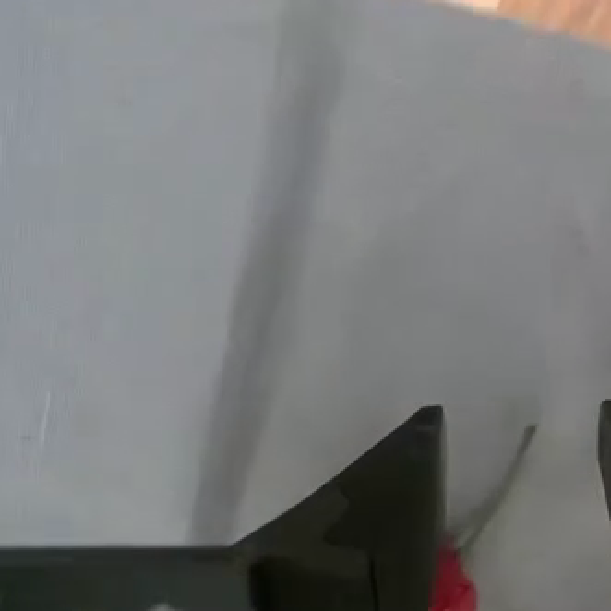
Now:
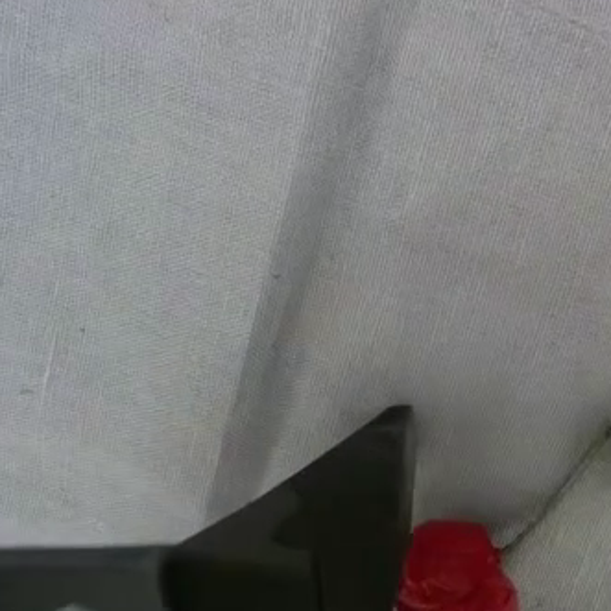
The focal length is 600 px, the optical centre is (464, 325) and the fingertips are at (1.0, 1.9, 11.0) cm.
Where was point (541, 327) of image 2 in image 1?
[488, 339]
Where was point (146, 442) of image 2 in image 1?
[135, 472]
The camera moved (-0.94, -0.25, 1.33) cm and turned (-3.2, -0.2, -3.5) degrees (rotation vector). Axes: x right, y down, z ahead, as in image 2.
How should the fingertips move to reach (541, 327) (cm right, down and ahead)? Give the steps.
Same point in image 1: (488, 339)
Lens distortion: small
Corrected for the turn = (488, 339) rotated by (3.2, 0.2, 3.5) degrees = (490, 307)
Disparity in x = 490 - 541 = -51 px
Pixels from centre = 490 - 464 = 26 px
Depth = (focal length * move right - pixels from centre * move ahead) / disparity = (600 * (-0.94) - 26 * 1.33) / (-51) = (-564 - 34.58) / (-51) = -598.58 / (-51) = 11.7 cm
Right of the camera = (x - centre x) * depth / focal length = (541 - 464) * 11.7 / 600 = 1.5 cm
Down from the camera = (y - centre y) * depth / focal length = (327 - 325) * 11.7 / 600 = 0.0 cm
Offset = (right, down, depth) - fingertips = (1.5, 0.0, 11.7) - (1.0, 1.9, 11.0) = (0.5, -1.9, 0.7) cm
Between the fingers? maybe
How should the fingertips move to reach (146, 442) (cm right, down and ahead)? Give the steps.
Same point in image 1: (135, 472)
Lens distortion: small
Corrected for the turn = (135, 472) rotated by (3.2, 0.2, 3.5) degrees = (134, 417)
Disparity in y = 417 - 442 = -25 px
Pixels from centre = 417 - 325 = 92 px
Depth = (focal length * move down - pixels from centre * move ahead) / disparity = (600 * (-0.25) - 92 * 1.33) / (-25) = (-150 - 122.36) / (-25) = -272.36 / (-25) = 10.9 cm
Right of the camera = (x - centre x) * depth / focal length = (146 - 464) * 10.9 / 600 = -5.8 cm
Down from the camera = (y - centre y) * depth / focal length = (442 - 325) * 10.9 / 600 = 2.1 cm
Offset = (right, down, depth) - fingertips = (-5.8, 2.1, 10.9) - (1.0, 1.9, 11.0) = (-6.8, 0.2, -0.1) cm
Between the fingers? no
